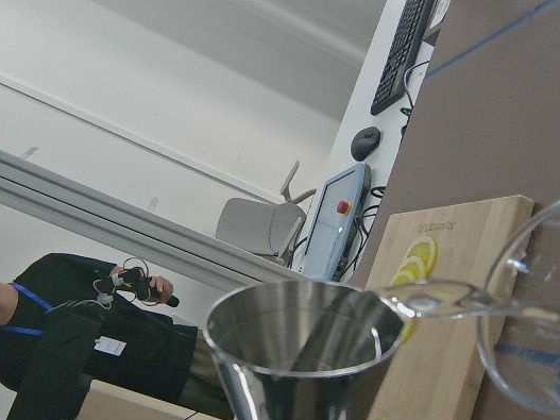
Could you estimate how far the point at (151, 60) is from the camera? Measure in meters. No need to be exact. Leave out the unit. 2.6
How far off is the point at (280, 186) from whoever took this picture? Measure in meters. No need to be exact. Leave out the unit. 2.8
Does the camera see the point at (72, 50) at a greater distance than the point at (394, 340)? Return a boolean. true
i need the depth for the point at (359, 304)
Measure in meters. No need to be exact. Leave out the unit. 0.2
How far is the point at (174, 374) from me, looking through this camera? Measure in meters. No need to be exact. Leave out the unit. 1.6
From the point at (394, 340), how far is the point at (151, 60)? Measure in meters. No need to be exact. Leave out the unit. 2.7
